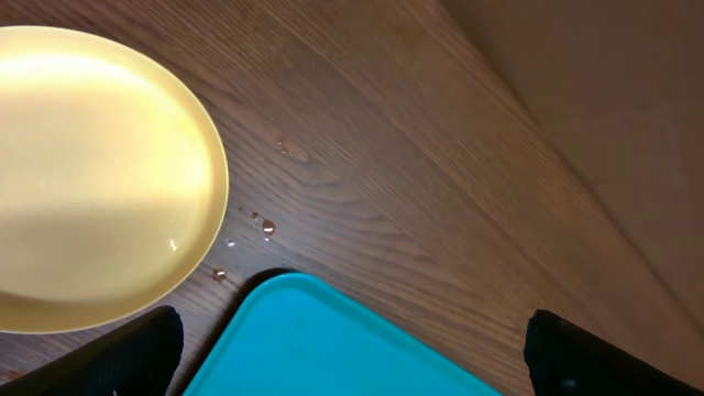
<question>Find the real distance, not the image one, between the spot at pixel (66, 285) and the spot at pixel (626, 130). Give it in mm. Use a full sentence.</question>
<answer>A straight line from the spot at pixel (66, 285) to the spot at pixel (626, 130) would be 575 mm long.</answer>
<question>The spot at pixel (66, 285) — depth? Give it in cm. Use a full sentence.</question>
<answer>In this image, the depth of the spot at pixel (66, 285) is roughly 23.3 cm.</answer>
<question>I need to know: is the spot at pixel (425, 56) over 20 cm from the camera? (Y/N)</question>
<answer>Y</answer>
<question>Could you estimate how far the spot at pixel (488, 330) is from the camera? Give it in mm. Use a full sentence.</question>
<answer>The distance between the lens and the spot at pixel (488, 330) is 436 mm.</answer>
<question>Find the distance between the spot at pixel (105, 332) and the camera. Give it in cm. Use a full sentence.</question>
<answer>The range from the camera to the spot at pixel (105, 332) is 24.6 cm.</answer>
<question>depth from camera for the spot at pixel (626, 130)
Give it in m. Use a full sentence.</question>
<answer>The spot at pixel (626, 130) lies at roughly 0.431 m from the camera.</answer>
